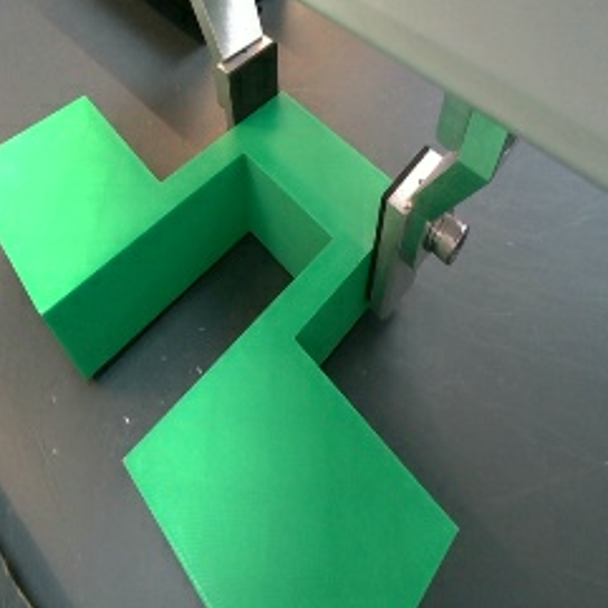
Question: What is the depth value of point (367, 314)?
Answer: roughly 14.5 cm

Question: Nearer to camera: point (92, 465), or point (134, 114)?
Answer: point (92, 465)

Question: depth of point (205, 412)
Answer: roughly 10.4 cm

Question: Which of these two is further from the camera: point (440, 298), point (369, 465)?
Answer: point (440, 298)

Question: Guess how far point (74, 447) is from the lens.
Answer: roughly 12.2 cm

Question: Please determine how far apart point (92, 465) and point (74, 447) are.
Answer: roughly 0.8 cm

